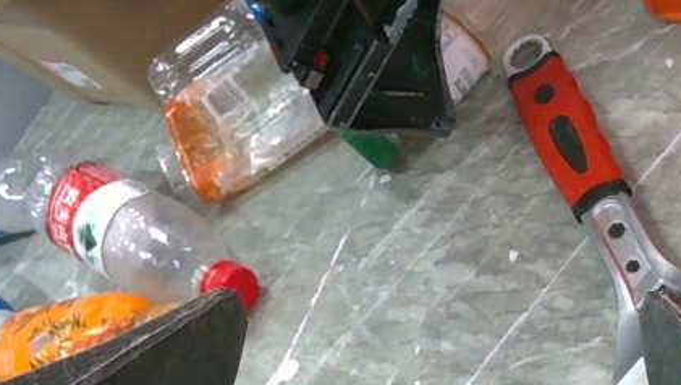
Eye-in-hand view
Estimate depth: pixel column 419, row 49. I need it in mm. Number only. 337
Determine the distance from pixel column 403, row 219 to pixel column 562, row 382. I need it in mm. Number only. 143
Given pixel column 348, row 190 and pixel column 615, row 356, return the one farther from the camera. pixel column 348, row 190
